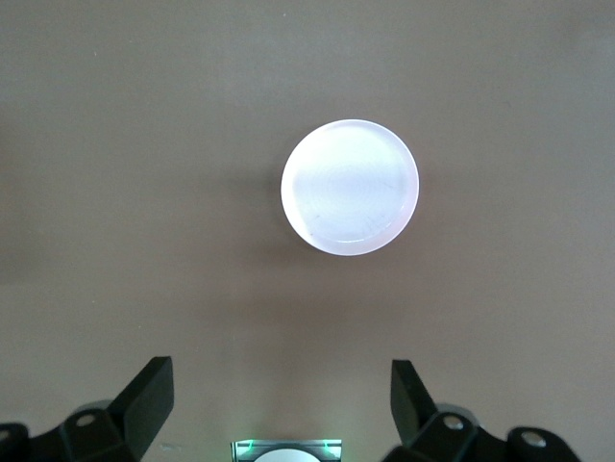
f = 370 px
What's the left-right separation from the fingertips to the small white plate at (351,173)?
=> It comes to 7.1 cm to the right.
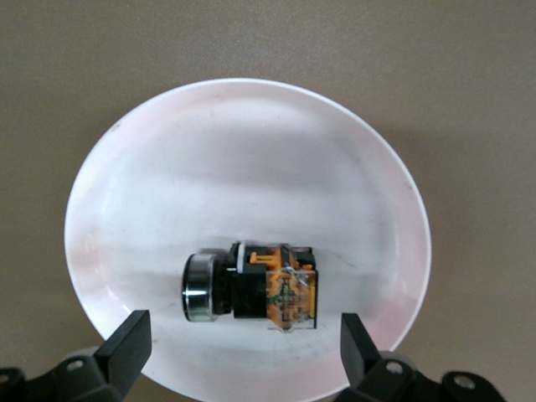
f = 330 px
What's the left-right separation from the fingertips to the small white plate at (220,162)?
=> It comes to 1.4 cm to the left.
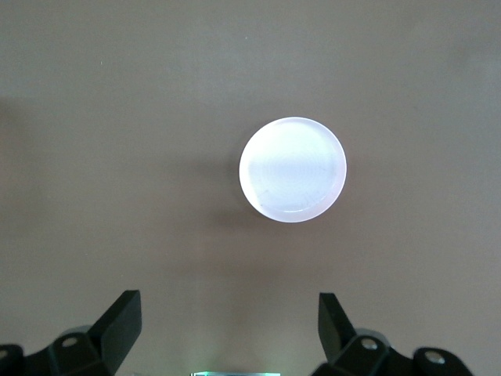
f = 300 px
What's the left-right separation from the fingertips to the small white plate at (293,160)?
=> It comes to 8.6 cm to the right.
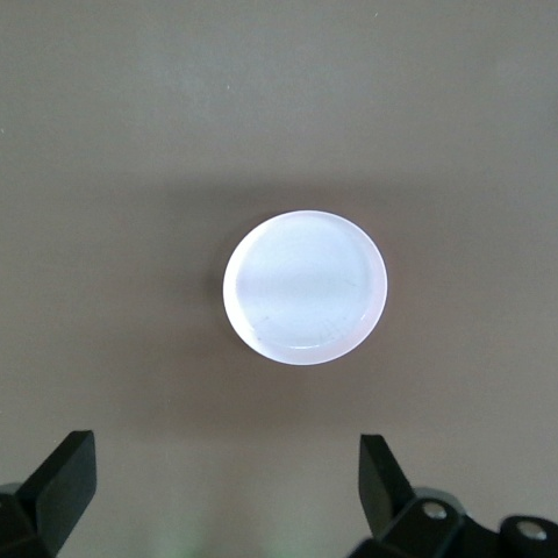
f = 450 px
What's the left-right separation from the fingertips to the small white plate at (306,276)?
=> It comes to 6.6 cm to the right.
